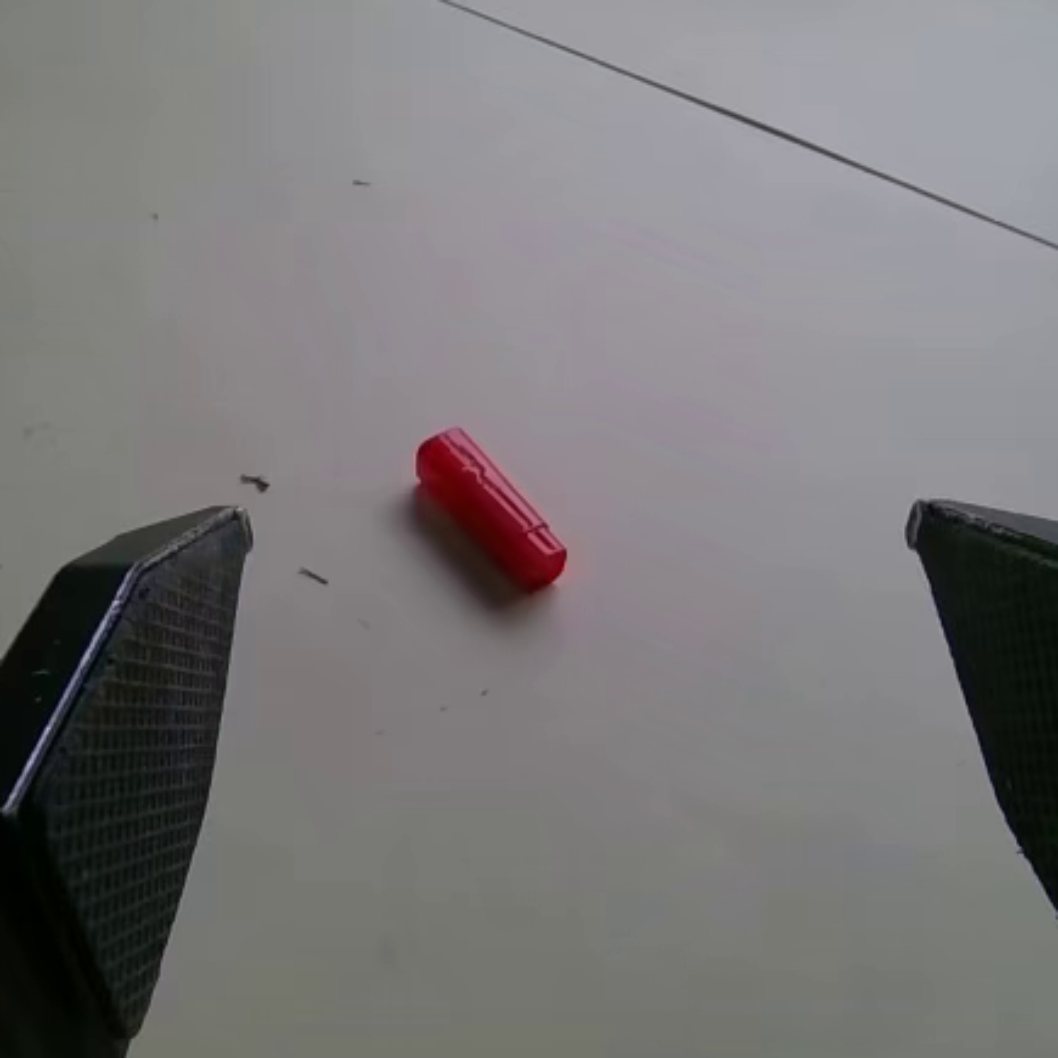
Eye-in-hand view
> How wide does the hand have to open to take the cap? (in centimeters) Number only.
1.2
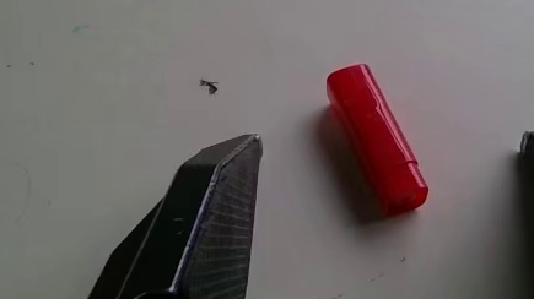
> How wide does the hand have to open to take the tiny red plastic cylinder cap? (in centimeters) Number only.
1.0
